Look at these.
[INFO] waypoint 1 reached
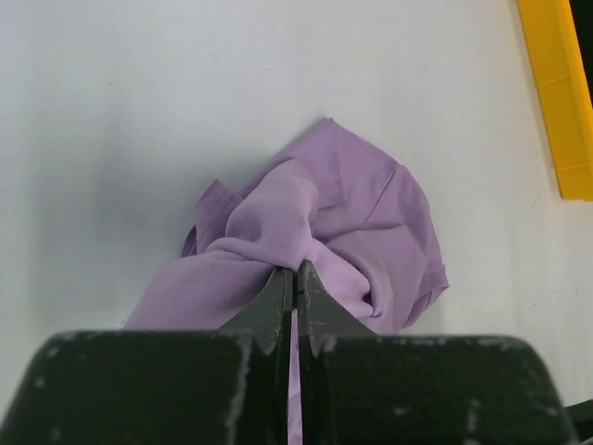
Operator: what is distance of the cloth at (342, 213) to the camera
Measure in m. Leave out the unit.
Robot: 0.345
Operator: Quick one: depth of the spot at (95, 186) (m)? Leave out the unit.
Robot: 0.271
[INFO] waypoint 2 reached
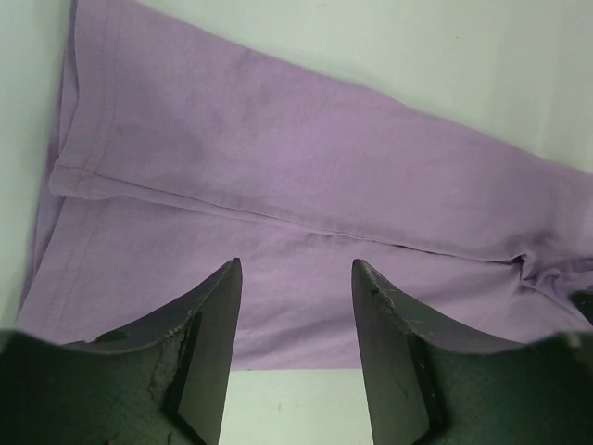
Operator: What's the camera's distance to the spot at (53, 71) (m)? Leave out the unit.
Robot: 0.206
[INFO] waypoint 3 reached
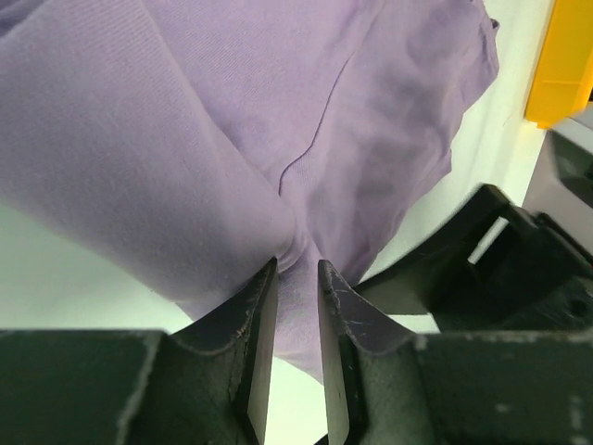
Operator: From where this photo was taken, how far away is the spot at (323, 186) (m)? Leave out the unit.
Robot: 0.189
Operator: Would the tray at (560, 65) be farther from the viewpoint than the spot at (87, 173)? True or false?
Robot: true
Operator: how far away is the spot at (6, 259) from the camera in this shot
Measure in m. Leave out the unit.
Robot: 0.107
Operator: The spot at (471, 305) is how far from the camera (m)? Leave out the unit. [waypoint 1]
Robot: 0.432
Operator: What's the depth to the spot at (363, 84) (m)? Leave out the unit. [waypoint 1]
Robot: 0.381
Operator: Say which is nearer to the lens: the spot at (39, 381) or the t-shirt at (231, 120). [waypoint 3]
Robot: spot at (39, 381)
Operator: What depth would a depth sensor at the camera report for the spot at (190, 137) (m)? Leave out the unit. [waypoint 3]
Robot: 0.119
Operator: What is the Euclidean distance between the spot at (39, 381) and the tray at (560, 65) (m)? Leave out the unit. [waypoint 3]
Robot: 0.551
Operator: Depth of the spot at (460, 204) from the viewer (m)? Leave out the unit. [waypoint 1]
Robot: 0.434
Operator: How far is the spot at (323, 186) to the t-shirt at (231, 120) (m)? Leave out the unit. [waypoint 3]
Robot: 0.068
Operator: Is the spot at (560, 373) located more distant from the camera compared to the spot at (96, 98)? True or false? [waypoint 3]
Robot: false
